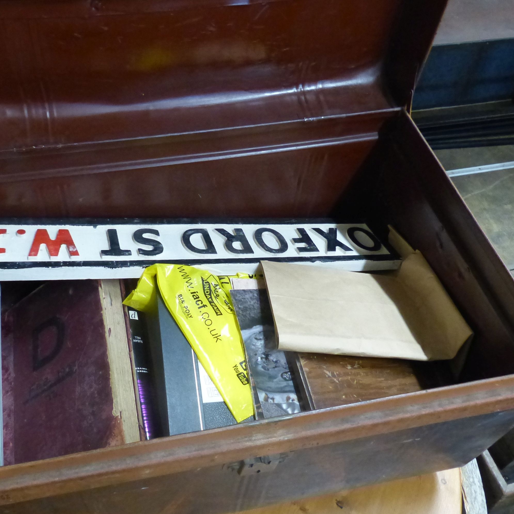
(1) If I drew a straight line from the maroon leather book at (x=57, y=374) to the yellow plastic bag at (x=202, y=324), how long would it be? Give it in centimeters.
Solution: 18.3 cm
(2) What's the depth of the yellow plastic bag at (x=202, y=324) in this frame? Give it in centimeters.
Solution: About 83.4 cm.
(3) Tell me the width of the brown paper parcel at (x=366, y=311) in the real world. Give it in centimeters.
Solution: It measures about 14.3 cm.
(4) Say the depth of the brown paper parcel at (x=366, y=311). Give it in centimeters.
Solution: Roughly 87.5 cm from the viewpoint.
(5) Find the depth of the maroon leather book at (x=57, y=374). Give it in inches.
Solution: Roughly 32.8 in from the viewpoint.
